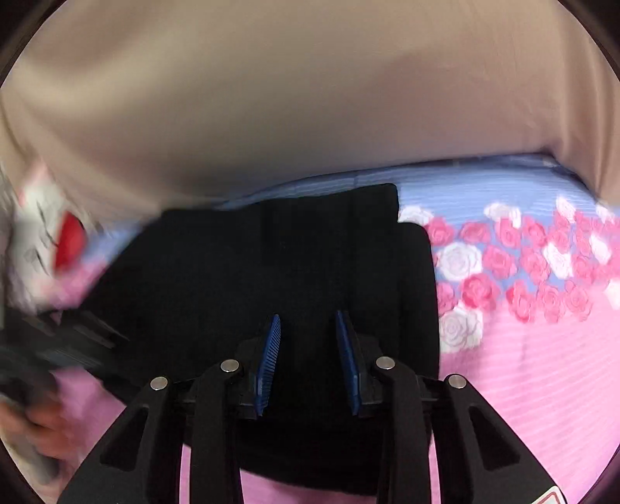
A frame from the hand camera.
how far away is the pants seen at (x=271, y=264) from the camera in this shot 18.0 centimeters.
Tell me how far into the scene point (x=254, y=259) sits, measured from the camera. 18.7 centimeters.
So how far away from us is point (x=328, y=95) in this picture? 11.3 centimeters.
So is point (x=438, y=123) further from the camera than 8 centimeters, would you say? Write 1 for yes and 0 for no. 1
Let me know the depth of point (x=320, y=116). 12.9 centimeters.
